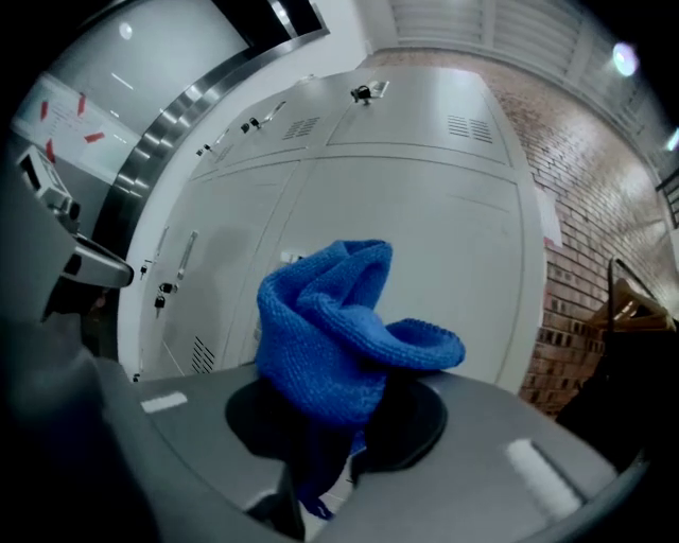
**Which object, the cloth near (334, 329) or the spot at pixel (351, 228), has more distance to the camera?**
The spot at pixel (351, 228)

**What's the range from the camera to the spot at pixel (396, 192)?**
~15.4 cm

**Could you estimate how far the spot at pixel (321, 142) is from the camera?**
~21.3 cm

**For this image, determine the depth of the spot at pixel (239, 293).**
~18.6 cm

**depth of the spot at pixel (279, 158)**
~23.5 cm

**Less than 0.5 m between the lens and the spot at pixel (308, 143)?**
Yes

